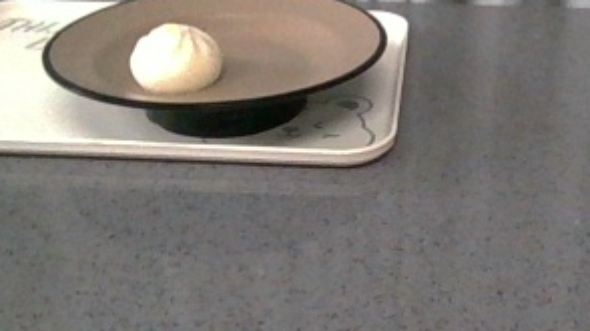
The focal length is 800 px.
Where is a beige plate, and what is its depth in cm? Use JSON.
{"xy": [289, 45], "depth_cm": 59.6}
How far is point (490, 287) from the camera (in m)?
0.396
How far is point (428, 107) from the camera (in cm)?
58.2
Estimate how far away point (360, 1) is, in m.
0.800
